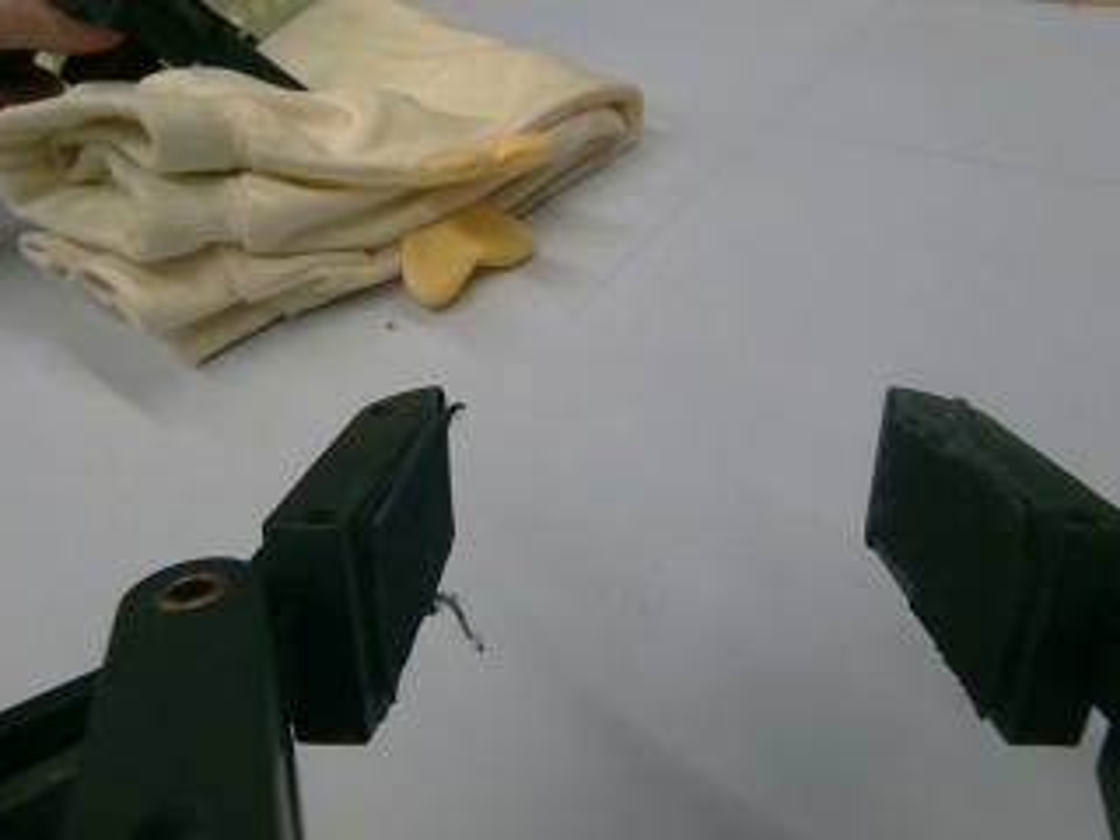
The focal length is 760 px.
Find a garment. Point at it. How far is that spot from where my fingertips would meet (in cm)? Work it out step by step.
Where the fingertips would meet: at (660, 463), depth ≈ 11.2 cm
Garment: at (316, 138), depth ≈ 24.6 cm
Forward = object depth − fingertip depth = 24.6 − 11.2 = 13.4 cm
Right of the fingertips ≈ -10.1 cm
Down from the fingertips ≈ -9.8 cm
Straight-line distance = √(forward² + right² + down²) = √(13.4² + (-10.1)² + (-9.8)²) = 19.4 cm
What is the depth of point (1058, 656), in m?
0.07
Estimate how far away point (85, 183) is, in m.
0.25
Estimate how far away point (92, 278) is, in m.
0.26
